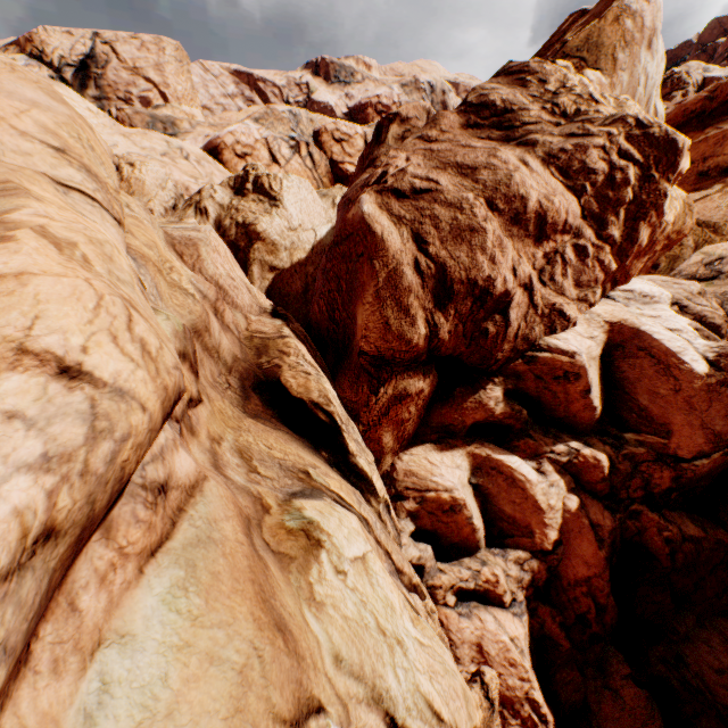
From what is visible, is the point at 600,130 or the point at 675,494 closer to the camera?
the point at 675,494

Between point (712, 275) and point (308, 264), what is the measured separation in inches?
904

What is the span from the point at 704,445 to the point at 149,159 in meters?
39.1

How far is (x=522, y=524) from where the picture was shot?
12625 mm

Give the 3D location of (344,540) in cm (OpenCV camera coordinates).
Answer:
(-37, 333, 685)

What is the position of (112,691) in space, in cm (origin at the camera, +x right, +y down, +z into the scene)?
(-234, 304, 338)

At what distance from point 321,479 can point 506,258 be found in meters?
10.1

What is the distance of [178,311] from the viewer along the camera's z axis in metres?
10.3

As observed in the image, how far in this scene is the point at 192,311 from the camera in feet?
34.6

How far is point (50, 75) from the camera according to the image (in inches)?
2707

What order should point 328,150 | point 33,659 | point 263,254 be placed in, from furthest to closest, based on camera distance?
point 328,150
point 263,254
point 33,659

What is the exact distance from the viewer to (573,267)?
47.8 ft

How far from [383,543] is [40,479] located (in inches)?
310

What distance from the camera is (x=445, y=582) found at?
11.8m

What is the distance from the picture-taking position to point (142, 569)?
415cm

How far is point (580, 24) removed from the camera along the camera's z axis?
27.3 metres

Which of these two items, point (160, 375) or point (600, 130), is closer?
point (160, 375)

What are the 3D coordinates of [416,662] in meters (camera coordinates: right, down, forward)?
(0.88, 4.94, 6.02)

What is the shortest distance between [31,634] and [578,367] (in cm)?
1395

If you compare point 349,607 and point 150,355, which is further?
point 349,607

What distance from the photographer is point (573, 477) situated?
12.9m

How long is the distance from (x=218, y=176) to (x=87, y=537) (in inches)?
1539

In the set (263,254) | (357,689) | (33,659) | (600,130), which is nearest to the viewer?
(33,659)
